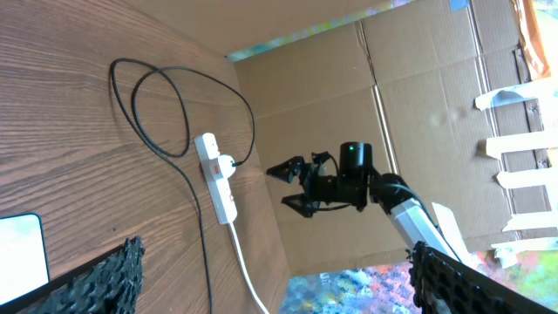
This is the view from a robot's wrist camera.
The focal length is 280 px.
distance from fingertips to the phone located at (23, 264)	29.5 centimetres
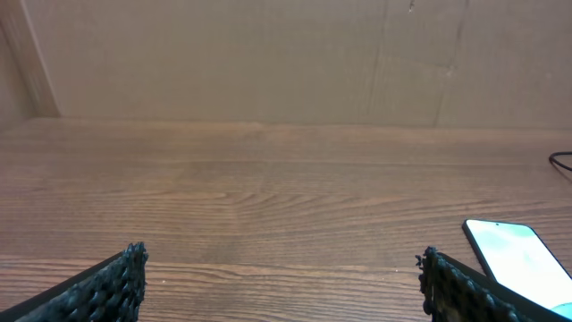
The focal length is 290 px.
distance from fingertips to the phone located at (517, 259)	32.4 centimetres
